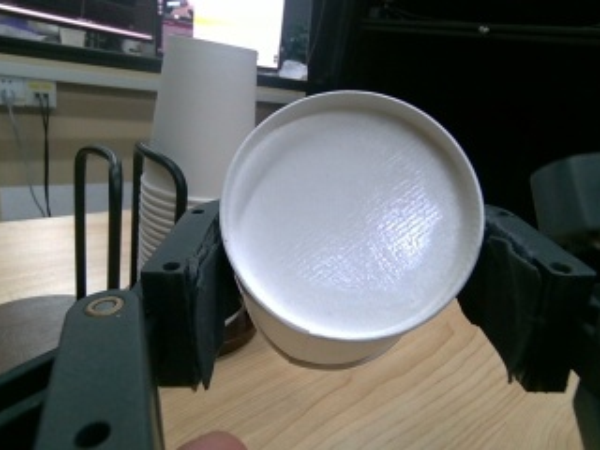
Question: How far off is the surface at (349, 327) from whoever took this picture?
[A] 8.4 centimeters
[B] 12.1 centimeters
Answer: A

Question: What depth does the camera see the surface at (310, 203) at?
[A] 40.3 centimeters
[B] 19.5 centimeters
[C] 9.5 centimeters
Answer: C

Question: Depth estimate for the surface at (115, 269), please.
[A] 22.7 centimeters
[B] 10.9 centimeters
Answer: A

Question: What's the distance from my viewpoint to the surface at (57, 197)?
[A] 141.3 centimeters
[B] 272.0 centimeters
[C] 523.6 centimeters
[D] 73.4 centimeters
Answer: A

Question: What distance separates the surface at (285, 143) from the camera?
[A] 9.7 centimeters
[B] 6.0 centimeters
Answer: A

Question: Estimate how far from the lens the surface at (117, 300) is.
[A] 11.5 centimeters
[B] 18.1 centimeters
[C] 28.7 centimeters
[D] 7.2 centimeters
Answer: D

